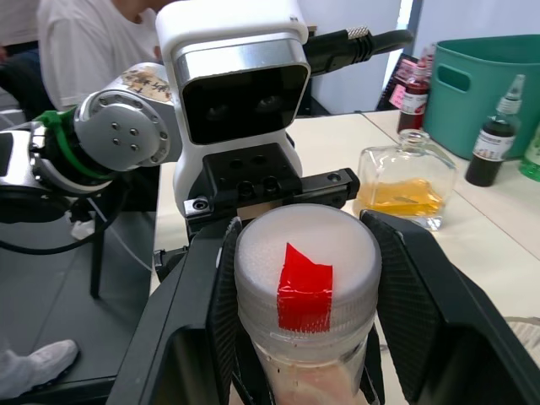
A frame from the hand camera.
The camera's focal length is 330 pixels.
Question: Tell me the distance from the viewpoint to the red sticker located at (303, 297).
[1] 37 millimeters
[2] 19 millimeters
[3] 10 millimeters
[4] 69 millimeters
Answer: [4]

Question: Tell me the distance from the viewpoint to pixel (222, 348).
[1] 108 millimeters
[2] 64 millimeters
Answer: [2]

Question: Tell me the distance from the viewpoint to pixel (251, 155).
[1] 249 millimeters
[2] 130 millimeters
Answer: [2]

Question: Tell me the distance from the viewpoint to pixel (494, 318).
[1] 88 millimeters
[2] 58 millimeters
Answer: [2]

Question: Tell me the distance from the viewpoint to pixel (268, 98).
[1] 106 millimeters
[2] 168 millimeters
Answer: [1]

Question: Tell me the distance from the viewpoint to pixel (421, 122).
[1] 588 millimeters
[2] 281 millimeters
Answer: [1]

